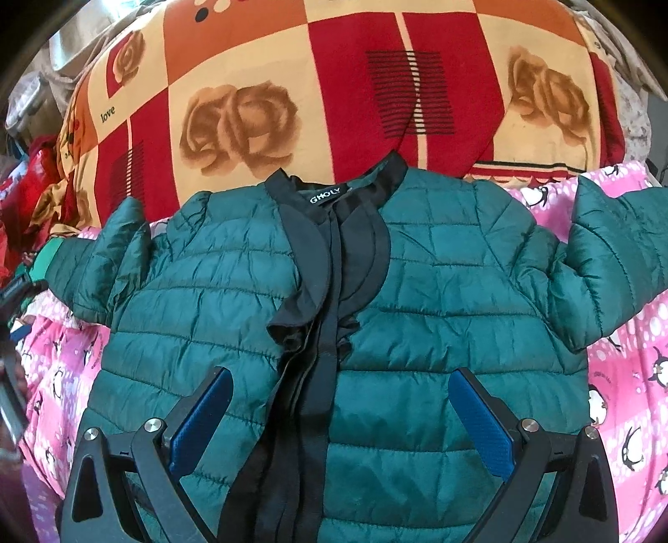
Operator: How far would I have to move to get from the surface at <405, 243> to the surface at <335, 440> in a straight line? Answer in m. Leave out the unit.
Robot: 0.177
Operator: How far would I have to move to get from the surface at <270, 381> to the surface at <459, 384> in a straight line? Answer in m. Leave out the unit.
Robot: 0.119
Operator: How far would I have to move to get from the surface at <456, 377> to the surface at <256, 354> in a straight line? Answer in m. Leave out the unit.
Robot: 0.133
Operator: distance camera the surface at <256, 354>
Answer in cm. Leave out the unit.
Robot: 17.5
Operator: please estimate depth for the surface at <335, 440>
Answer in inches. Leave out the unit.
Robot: 5.3
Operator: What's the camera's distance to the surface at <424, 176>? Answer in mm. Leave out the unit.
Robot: 268
